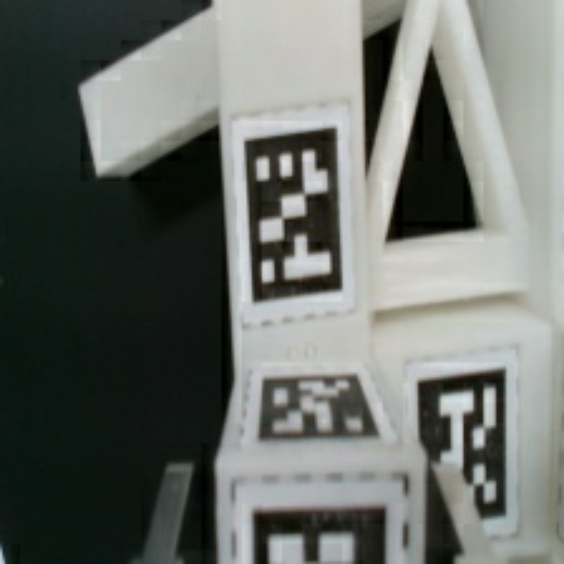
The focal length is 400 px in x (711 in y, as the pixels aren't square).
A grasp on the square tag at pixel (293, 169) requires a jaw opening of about 3cm.
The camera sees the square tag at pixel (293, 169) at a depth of 10cm.
